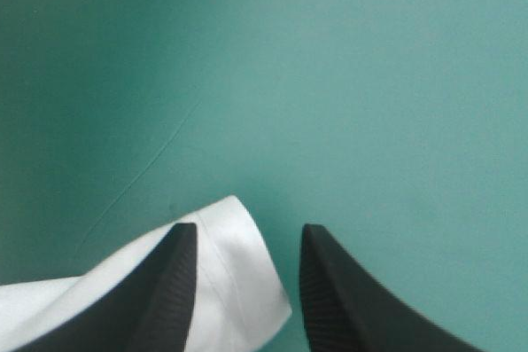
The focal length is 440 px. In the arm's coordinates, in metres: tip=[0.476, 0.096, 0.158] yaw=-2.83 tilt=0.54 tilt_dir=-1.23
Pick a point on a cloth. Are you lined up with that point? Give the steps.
Cloth: at (19, 317)
Going straight down, the gripper lands at: (247, 246)
Error right in the picture ≈ -0.090 m
Error up in the picture ≈ -0.030 m
Picture right, in the arm's axes = (cos(yaw), sin(yaw)) = (cos(-2.83), sin(-2.83)) = (-0.952, -0.307)
Picture up, in the arm's axes = (-sin(yaw), cos(yaw)) = (0.307, -0.952)
Move = error right · picture right + error up · picture up = -0.090 · (-0.952, -0.307) + (-0.030) · (0.307, -0.952) = (0.076, 0.056) m
Target = tip + move = (0.476, 0.096) + (0.076, 0.056) = (0.552, 0.152) m
Distance to move = √(0.076² + 0.056²) = 0.094 m
Lined up (within 0.02 m)? 0.094 ≥ 0.02, so no
